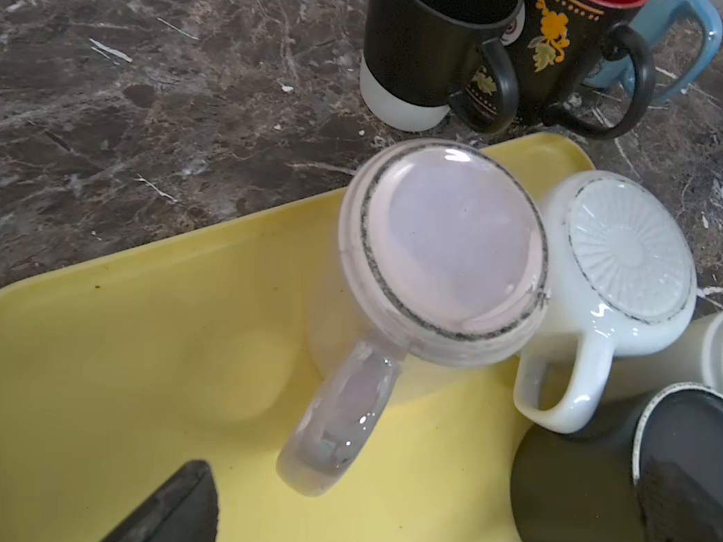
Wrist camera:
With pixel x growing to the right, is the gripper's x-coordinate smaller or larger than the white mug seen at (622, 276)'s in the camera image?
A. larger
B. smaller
B
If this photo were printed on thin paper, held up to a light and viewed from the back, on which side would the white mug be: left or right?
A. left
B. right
A
